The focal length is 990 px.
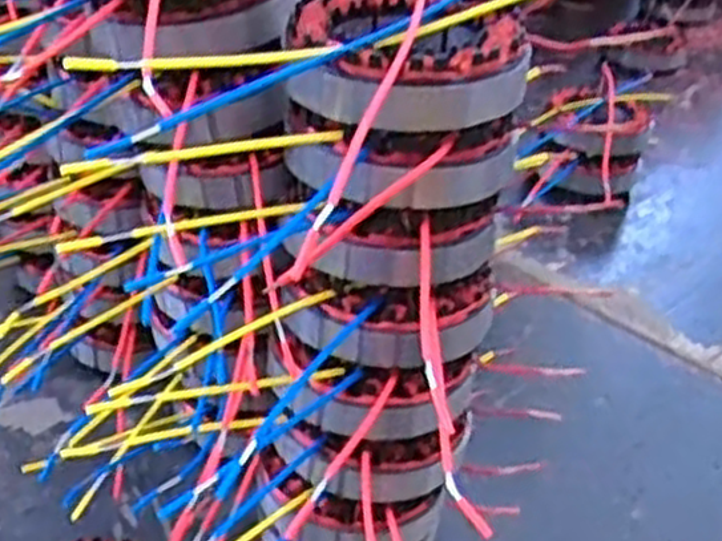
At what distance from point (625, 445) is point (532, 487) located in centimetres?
7.4

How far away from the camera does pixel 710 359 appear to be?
0.636m

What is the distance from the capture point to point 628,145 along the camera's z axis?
31.44 inches

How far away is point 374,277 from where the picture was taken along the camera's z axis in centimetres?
37.3

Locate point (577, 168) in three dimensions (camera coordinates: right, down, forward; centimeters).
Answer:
(16.9, -7.9, 78.9)

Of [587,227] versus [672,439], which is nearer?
[672,439]

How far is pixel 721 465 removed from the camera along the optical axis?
55.7 cm

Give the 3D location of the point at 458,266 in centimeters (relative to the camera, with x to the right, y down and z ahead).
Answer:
(3.7, -0.1, 38.6)

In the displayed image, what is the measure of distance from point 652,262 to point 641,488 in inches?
9.74

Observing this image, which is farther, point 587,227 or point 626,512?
point 587,227

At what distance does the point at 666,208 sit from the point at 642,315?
0.585 feet

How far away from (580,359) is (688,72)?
0.554 meters

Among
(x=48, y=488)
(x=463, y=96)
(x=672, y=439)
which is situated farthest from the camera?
(x=672, y=439)

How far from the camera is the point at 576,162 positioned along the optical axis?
784 millimetres

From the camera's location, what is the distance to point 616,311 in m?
0.671

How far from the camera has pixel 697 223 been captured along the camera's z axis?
2.626 feet

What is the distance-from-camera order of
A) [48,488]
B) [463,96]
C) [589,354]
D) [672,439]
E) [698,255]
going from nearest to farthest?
[463,96], [48,488], [672,439], [589,354], [698,255]

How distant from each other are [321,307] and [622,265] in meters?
0.408

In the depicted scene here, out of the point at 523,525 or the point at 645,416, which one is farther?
the point at 645,416

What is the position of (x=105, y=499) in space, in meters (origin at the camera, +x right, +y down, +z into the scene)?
(-0.130, 0.117, 0.496)

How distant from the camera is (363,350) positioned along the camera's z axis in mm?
388

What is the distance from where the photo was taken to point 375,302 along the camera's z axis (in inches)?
15.06

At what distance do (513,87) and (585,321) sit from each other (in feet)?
1.092
